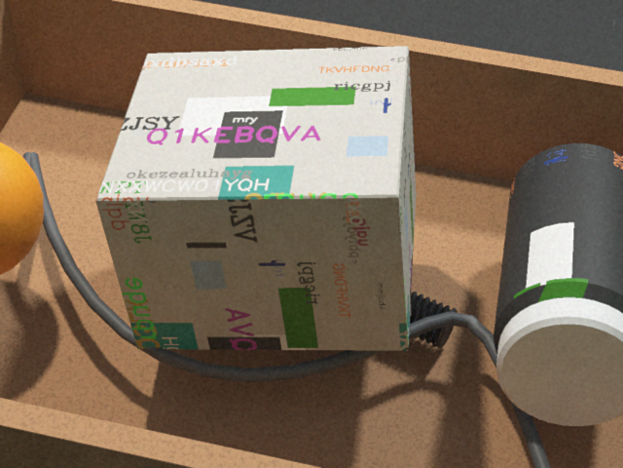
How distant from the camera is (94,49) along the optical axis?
0.622 meters

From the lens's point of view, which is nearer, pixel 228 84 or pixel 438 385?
pixel 228 84

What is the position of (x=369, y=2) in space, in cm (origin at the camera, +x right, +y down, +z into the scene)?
(3.5, -14.1, 73.0)

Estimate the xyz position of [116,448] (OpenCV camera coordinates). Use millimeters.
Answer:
(-68, 75, 416)

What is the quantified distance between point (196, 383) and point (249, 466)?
0.117 meters

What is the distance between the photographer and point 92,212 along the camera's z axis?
0.595 metres

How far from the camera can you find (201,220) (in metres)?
0.449

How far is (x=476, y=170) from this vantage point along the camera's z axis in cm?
62.1

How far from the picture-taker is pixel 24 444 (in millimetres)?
427

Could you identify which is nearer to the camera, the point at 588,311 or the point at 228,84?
the point at 588,311

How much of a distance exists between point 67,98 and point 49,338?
166 mm

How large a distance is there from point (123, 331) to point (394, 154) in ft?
0.467

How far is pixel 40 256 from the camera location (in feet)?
1.882

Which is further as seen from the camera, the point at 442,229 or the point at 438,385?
the point at 442,229

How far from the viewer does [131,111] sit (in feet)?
1.596

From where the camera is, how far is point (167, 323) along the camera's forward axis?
488 mm

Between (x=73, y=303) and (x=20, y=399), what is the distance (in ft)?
0.185

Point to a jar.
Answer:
(564,288)
